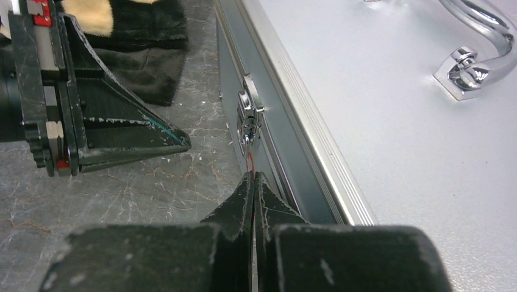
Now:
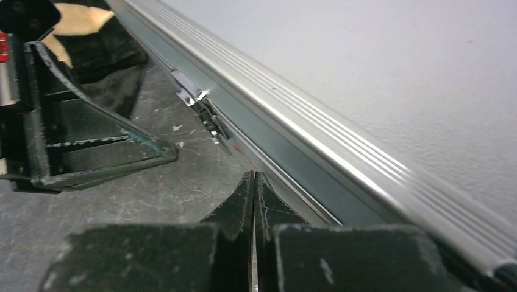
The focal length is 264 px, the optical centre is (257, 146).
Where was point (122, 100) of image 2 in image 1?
[166, 82]
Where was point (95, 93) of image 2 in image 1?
[132, 66]
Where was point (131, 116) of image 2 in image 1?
[173, 101]
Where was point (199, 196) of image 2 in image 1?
hidden
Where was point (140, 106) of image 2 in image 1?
[183, 93]
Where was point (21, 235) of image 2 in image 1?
[27, 210]
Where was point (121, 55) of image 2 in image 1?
[170, 35]
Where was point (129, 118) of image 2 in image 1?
[170, 103]
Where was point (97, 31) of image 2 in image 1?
[150, 2]
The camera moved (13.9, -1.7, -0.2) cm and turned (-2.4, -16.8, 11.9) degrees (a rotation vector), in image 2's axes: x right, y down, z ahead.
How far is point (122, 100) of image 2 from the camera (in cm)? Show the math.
Match in image 1: (166, 82)
Lens distortion: small
Without the rotation = (166, 82) rotated by (2.4, 16.8, -11.9) degrees = (234, 86)
Parallax in x = 234 - 122 = 112 px
Pixels from centre = 234 - 257 = -23 px
Depth = (focal length * move right - pixels from centre * move ahead) / parallax = (264 * 13.9 - (-23) * (-0.2)) / 112 = (3669.6 - 4.6) / 112 = 3665 / 112 = 32.7 cm
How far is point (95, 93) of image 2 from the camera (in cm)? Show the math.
Match in image 1: (132, 66)
Lens distortion: small
Without the rotation = (132, 66) rotated by (2.4, 16.8, -11.9) degrees = (203, 80)
Parallax in x = 203 - 95 = 108 px
Pixels from centre = 203 - 257 = -54 px
Depth = (focal length * move right - pixels from centre * move ahead) / parallax = (264 * 13.9 - (-54) * (-0.2)) / 108 = (3669.6 - 10.8) / 108 = 3658.8 / 108 = 33.9 cm
